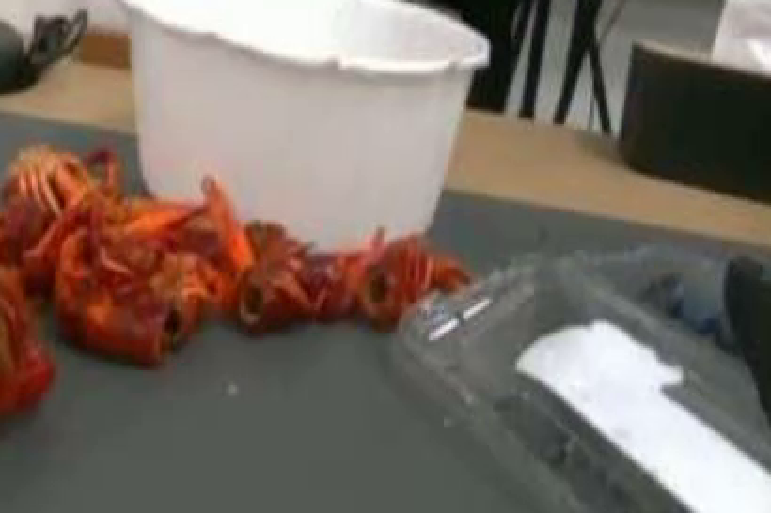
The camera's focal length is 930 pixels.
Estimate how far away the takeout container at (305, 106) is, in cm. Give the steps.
True size ≈ 18.2 cm
Edges: (132, 53), (450, 150)
Size in the image = √((450 − 132)² + (150 − 53)²) = 332 px
Depth = focal length × true size ÷ size in the image = 930 × 18.2 ÷ 332 = 51.0 cm
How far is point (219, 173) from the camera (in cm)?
49.3
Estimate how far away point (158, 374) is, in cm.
38.9
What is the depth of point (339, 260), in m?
0.478
